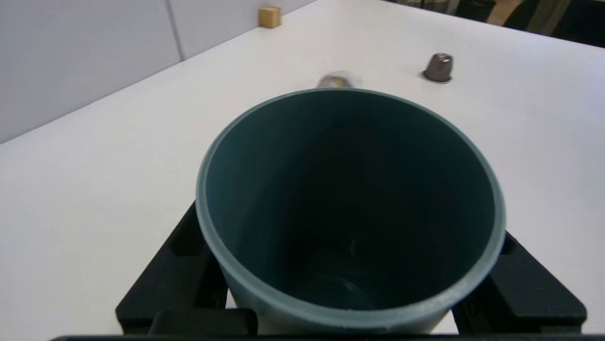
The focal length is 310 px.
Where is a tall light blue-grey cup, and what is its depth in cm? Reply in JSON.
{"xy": [350, 204], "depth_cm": 12.7}
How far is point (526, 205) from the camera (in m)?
0.234
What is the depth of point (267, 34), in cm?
46.0
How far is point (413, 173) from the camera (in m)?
0.102
